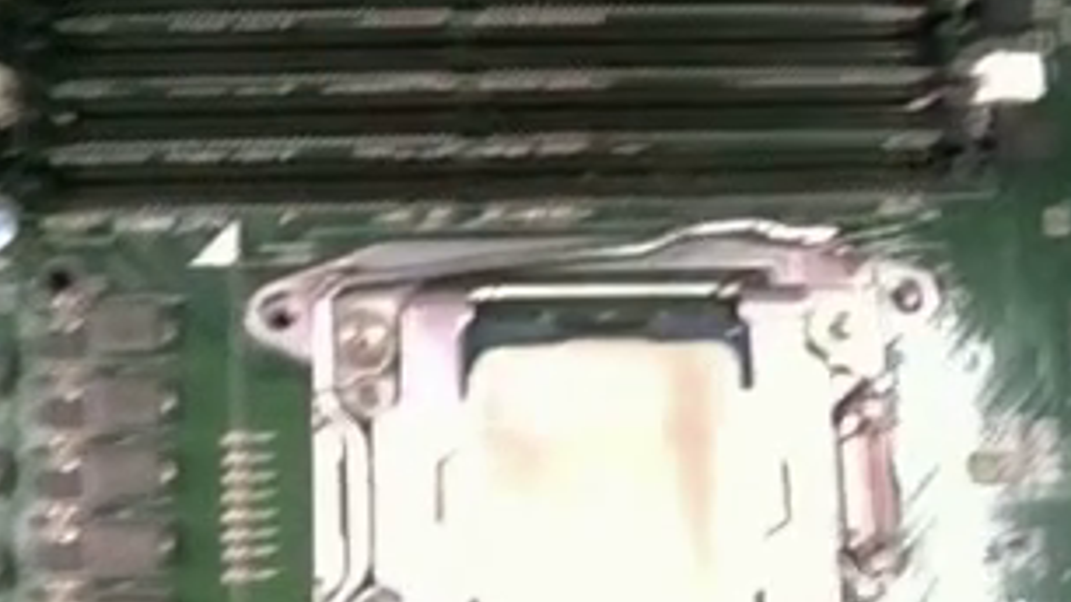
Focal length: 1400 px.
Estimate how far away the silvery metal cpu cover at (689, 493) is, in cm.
20.1
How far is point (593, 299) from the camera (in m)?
0.20
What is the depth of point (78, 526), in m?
0.20
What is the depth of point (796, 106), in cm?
21.3
